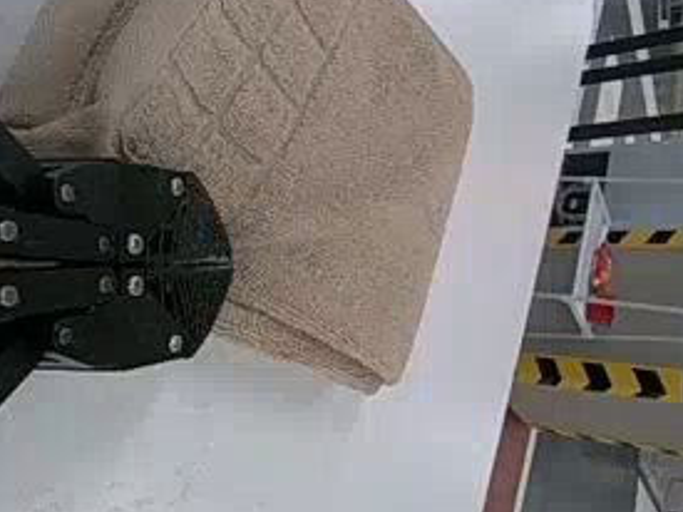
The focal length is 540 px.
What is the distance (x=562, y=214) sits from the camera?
2.477 meters

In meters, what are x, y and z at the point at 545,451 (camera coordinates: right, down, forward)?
(1.233, 1.183, 3.118)

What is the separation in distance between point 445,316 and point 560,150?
0.299 m

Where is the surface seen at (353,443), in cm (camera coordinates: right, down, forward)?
(0.8, 10.6, 30.5)

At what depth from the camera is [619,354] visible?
1925 mm

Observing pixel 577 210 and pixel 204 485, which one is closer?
pixel 204 485

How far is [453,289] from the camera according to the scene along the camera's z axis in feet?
1.289

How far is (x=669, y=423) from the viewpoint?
2.020 meters

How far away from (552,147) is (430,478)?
36.7 cm

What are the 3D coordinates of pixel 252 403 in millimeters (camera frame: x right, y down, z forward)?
(-39, 67, 250)

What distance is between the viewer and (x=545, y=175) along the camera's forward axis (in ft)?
1.759

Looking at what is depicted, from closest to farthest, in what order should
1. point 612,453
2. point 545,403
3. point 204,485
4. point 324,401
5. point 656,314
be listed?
point 204,485, point 324,401, point 656,314, point 545,403, point 612,453

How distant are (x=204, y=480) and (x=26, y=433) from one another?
74mm

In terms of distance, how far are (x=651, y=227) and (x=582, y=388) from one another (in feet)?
2.515

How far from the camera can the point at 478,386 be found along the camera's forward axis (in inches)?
16.61

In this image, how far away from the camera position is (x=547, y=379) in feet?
6.828

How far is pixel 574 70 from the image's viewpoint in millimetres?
620

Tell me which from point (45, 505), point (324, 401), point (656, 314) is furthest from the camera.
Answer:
point (656, 314)

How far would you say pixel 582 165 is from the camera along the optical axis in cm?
256.5

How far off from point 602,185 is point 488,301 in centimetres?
221.9

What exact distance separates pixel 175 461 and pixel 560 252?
235.3 centimetres

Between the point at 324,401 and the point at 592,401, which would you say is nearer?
the point at 324,401

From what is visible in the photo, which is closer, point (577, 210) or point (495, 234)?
point (495, 234)
